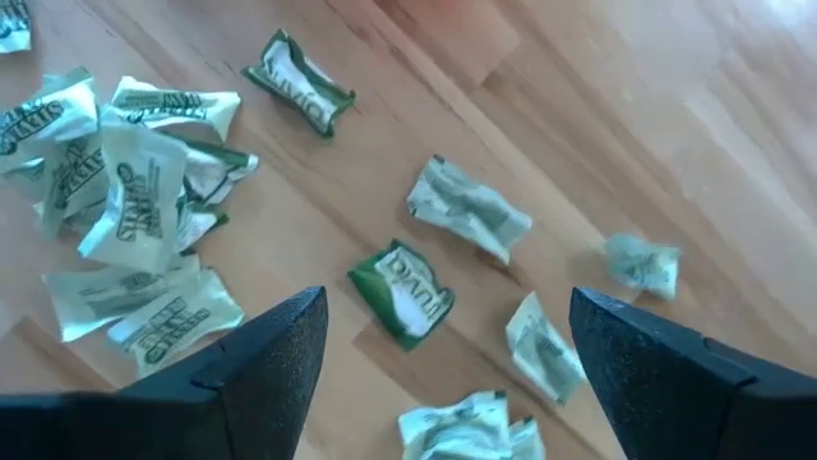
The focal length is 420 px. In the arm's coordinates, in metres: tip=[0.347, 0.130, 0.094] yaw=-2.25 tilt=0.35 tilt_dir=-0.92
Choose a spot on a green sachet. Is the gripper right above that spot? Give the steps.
Green sachet: at (392, 279)
Going straight down, the gripper lands at: (418, 266)
Offset right in the image ≈ -0.013 m
Offset up in the image ≈ -0.006 m
Image right, in the arm's axes = (cos(yaw), sin(yaw)) = (cos(-2.25), sin(-2.25)) = (-0.628, -0.778)
Image up, in the arm's axes = (-sin(yaw), cos(yaw)) = (0.778, -0.628)
Move = offset right * image right + offset up * image up = -0.013 * (-0.628, -0.778) + (-0.006) * (0.778, -0.628) = (0.003, 0.014) m
Goal = tip + move = (0.347, 0.130) + (0.003, 0.014) = (0.350, 0.144) m
Length of the move = sqrt(0.003^2 + 0.014^2) = 0.014 m
Lined up (within 0.02 m)? 0.014 < 0.02, so yes
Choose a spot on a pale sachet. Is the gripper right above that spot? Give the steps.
Pale sachet: at (455, 203)
Going straight down, the gripper lands at: (418, 266)
Offset right in the image ≈ 0.018 m
Offset up in the image ≈ 0.031 m
Image right, in the arm's axes = (cos(yaw), sin(yaw)) = (cos(-2.25), sin(-2.25)) = (-0.628, -0.778)
Image up, in the arm's axes = (-sin(yaw), cos(yaw)) = (0.778, -0.628)
Move = offset right * image right + offset up * image up = 0.018 * (-0.628, -0.778) + 0.031 * (0.778, -0.628) = (0.013, -0.033) m
Goal = tip + move = (0.347, 0.130) + (0.013, -0.033) = (0.360, 0.097) m
Length of the move = sqrt(0.013^2 + (-0.033)^2) = 0.035 m
Lined up (within 0.02 m)? 0.035 >= 0.02, so no
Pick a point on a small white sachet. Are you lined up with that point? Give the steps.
Small white sachet: at (545, 358)
Going straight down, the gripper lands at: (418, 266)
Offset right in the image ≈ 0.067 m
Offset up in the image ≈ -0.049 m
Image right, in the arm's axes = (cos(yaw), sin(yaw)) = (cos(-2.25), sin(-2.25)) = (-0.628, -0.778)
Image up, in the arm's axes = (-sin(yaw), cos(yaw)) = (0.778, -0.628)
Move = offset right * image right + offset up * image up = 0.067 * (-0.628, -0.778) + (-0.049) * (0.778, -0.628) = (-0.080, -0.021) m
Goal = tip + move = (0.347, 0.130) + (-0.080, -0.021) = (0.267, 0.109) m
Length of the move = sqrt((-0.080)^2 + (-0.021)^2) = 0.083 m
Lined up (within 0.02 m)? 0.083 >= 0.02, so no
